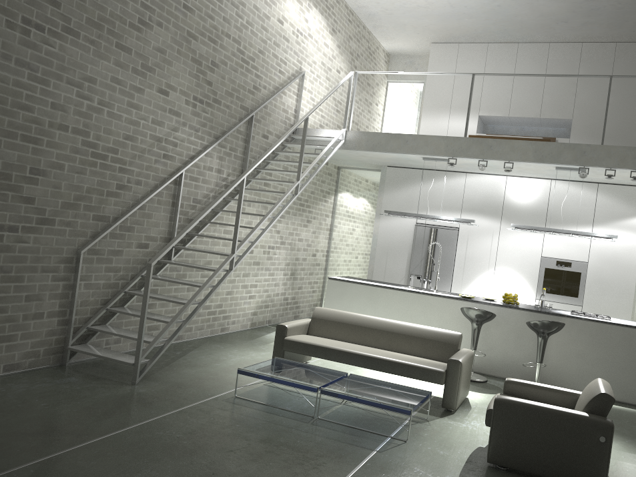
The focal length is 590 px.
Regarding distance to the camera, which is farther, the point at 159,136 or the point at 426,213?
the point at 426,213

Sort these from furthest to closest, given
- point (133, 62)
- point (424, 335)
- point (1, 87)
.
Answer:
1. point (424, 335)
2. point (133, 62)
3. point (1, 87)

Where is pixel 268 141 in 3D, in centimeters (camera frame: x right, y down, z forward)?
(-75, -149, 904)

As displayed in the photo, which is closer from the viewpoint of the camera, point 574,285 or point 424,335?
point 424,335

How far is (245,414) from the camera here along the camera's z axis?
5007mm

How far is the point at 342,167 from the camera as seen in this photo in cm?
1171

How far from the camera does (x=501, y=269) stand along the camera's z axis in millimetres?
9811

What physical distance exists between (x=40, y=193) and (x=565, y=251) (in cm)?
767

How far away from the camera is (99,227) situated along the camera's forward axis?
6048mm

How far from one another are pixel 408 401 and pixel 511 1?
7830 millimetres

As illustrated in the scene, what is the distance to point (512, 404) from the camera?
4436 mm

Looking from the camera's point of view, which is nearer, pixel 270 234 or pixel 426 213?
pixel 270 234

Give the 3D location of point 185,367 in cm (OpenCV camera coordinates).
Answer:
(-141, 137, 631)

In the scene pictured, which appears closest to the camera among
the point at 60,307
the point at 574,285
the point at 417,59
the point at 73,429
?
the point at 73,429

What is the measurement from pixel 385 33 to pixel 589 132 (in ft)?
15.0

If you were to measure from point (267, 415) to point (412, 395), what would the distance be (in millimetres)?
1316

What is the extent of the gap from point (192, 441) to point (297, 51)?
6970 mm

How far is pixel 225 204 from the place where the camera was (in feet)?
26.5

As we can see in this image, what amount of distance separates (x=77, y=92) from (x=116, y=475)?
360 cm

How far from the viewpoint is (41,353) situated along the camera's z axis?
18.3 ft

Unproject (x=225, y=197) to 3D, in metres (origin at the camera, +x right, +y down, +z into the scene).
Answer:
(-1.23, -0.55, 7.94)

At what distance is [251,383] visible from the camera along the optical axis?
6029 mm

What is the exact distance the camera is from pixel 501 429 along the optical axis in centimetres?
445
